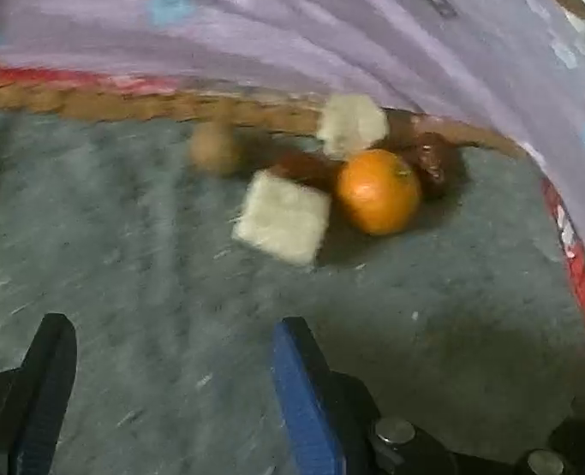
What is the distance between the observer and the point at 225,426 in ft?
0.518

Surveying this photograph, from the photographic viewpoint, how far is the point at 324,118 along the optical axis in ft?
0.698

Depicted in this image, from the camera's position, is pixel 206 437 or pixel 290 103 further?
pixel 290 103

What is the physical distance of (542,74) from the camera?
34.5 centimetres

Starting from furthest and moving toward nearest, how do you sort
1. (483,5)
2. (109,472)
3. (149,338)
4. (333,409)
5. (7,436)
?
(483,5)
(149,338)
(109,472)
(333,409)
(7,436)

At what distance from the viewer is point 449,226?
23.1 cm

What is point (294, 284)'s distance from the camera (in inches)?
7.51

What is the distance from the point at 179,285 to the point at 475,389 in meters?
0.123

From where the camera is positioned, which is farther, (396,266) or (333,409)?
(396,266)

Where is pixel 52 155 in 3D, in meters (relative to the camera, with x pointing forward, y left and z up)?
(0.178, 0.088, 0.030)

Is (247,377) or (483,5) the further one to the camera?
(483,5)

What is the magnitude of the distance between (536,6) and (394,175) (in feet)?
1.074

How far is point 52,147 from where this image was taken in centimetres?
17.9

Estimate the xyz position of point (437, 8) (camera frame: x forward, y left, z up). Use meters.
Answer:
(0.341, -0.109, 0.157)

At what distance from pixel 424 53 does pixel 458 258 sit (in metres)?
0.144

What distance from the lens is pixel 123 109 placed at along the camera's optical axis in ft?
0.645

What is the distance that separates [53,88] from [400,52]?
0.647ft

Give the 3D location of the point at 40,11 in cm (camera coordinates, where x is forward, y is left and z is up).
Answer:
(21.8, 11.9, 11.1)

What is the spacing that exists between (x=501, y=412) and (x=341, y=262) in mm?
92

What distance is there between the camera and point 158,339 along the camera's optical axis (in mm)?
163

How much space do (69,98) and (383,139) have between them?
128mm

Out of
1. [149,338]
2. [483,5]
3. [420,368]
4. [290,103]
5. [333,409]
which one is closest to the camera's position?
[333,409]

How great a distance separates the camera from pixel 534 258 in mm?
240
